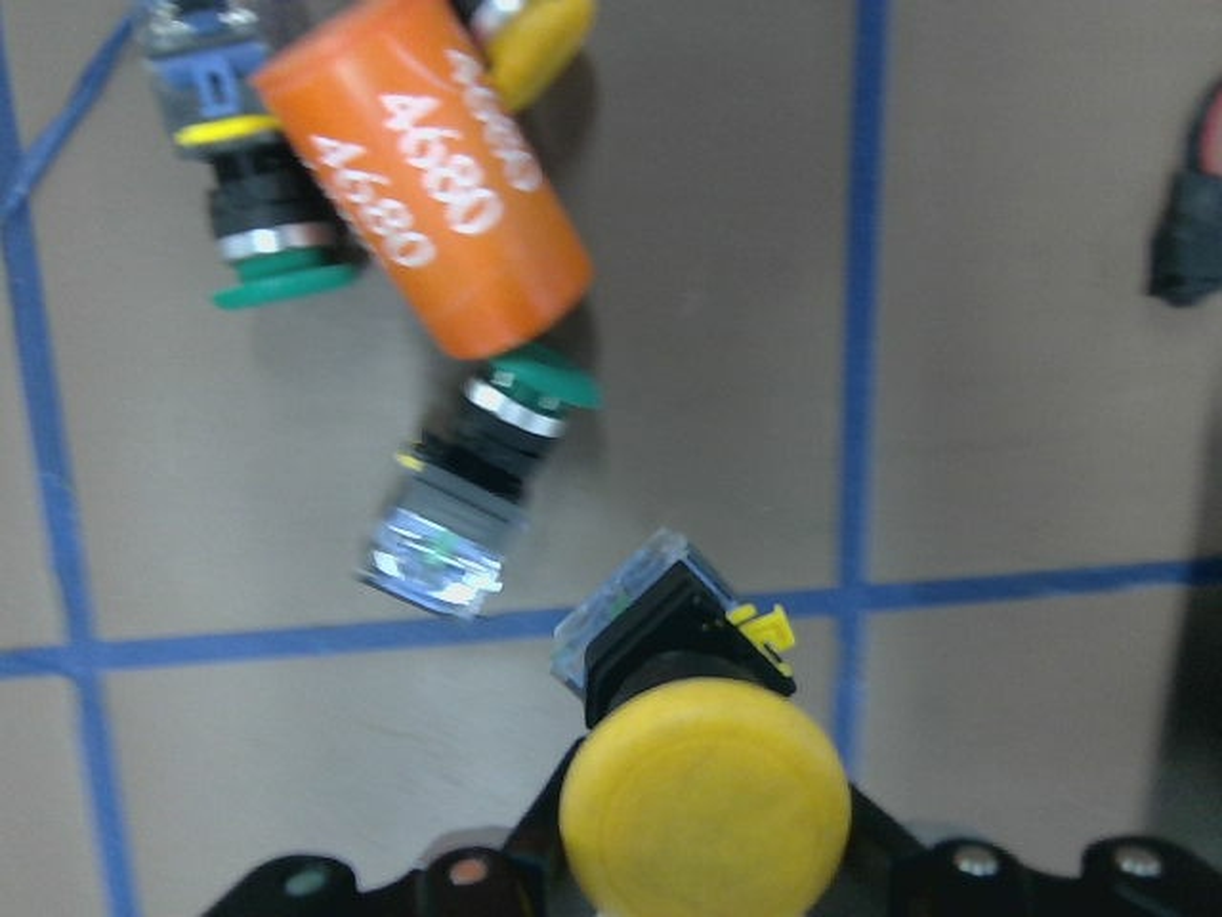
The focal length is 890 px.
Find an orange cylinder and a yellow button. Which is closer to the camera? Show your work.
Orange cylinder: pixel (384, 100), depth ≈ 18.3 cm
Yellow button: pixel (707, 793), depth ≈ 12.0 cm
Depths: 12.0 < 18.3
Closer to the camera: yellow button
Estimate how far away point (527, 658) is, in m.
0.286
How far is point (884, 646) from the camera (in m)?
0.297
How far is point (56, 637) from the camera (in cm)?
26.8
